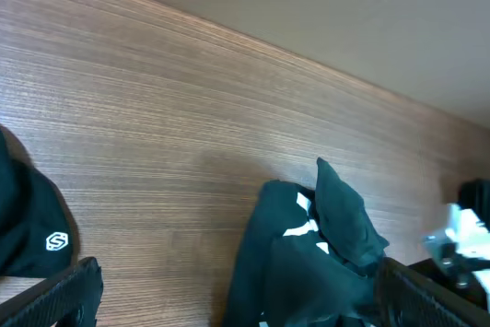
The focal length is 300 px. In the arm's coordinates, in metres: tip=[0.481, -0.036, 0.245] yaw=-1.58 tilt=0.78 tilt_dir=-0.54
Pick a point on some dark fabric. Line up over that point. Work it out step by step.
Dark fabric: pixel (4, 210)
Spot straight below the gripper: (129, 238)
Gap right in the picture ≈ -0.107 m
Gap up in the picture ≈ 0.024 m
Picture right, in the arm's axes = (cos(yaw), sin(yaw)) = (cos(-1.58), sin(-1.58)) = (-0.009, -1.000)
Picture up, in the arm's axes = (-sin(yaw), cos(yaw)) = (1.000, -0.009)
Move = gap right × picture right + gap up × picture up = -0.107 × (-0.009, -1.000) + 0.024 × (1.000, -0.009) = (0.025, 0.107) m
Goal = tip + move = (0.481, -0.036) + (0.025, 0.107) = (0.506, 0.071) m
Distance to move = √(0.025² + 0.107²) = 0.110 m
Already lined up (within 0.02 m)? 0.110 ≥ 0.02, so no
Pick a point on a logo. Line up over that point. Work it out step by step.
Logo: pixel (57, 240)
Spot straight below the gripper: (129, 238)
Gap right in the picture ≈ -0.067 m
Gap up in the picture ≈ -0.002 m
Picture right, in the arm's axes = (cos(yaw), sin(yaw)) = (cos(-1.58), sin(-1.58)) = (-0.009, -1.000)
Picture up, in the arm's axes = (-sin(yaw), cos(yaw)) = (1.000, -0.009)
Move = gap right × picture right + gap up × picture up = -0.067 × (-0.009, -1.000) + (-0.002) × (1.000, -0.009) = (-0.001, 0.067) m
Goal = tip + move = (0.481, -0.036) + (-0.001, 0.067) = (0.480, 0.031) m
Distance to move = √((-0.001)² + 0.067²) = 0.067 m
Already lined up (within 0.02 m)? 0.067 ≥ 0.02, so no
